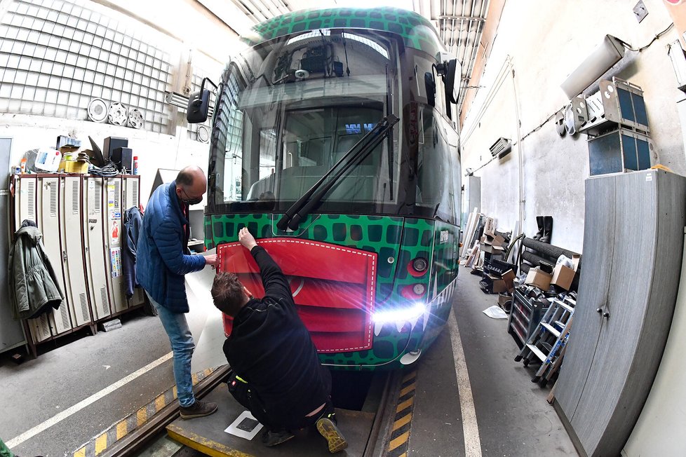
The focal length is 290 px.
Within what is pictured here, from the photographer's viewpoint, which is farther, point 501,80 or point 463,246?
point 463,246

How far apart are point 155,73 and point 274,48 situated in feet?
16.4

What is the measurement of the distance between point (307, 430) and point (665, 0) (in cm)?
389

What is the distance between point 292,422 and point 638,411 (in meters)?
2.24

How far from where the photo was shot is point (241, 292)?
178 centimetres

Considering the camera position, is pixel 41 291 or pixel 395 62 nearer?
pixel 395 62

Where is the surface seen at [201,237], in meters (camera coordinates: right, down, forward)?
(-3.26, 0.20, 6.61)

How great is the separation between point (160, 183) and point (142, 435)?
4641 mm

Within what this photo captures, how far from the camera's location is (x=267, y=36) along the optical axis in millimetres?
2580

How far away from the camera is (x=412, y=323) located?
2.21 meters

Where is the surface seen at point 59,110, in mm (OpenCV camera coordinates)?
(-4446, -1852, 4496)

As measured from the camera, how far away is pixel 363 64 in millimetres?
2324

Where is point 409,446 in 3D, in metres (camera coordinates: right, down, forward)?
(0.49, 1.59, 2.09)

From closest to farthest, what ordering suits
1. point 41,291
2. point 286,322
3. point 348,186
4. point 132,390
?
point 286,322 → point 348,186 → point 132,390 → point 41,291

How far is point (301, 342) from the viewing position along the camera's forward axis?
75.4 inches

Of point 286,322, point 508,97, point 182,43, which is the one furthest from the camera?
point 508,97

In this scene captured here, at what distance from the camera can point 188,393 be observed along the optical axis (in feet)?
7.34

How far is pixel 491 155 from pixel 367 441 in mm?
9784

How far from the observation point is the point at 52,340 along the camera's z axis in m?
3.84

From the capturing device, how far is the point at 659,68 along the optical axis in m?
2.83

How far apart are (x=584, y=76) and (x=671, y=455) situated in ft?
13.6

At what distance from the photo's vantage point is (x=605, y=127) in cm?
326

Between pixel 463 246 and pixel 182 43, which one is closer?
pixel 182 43
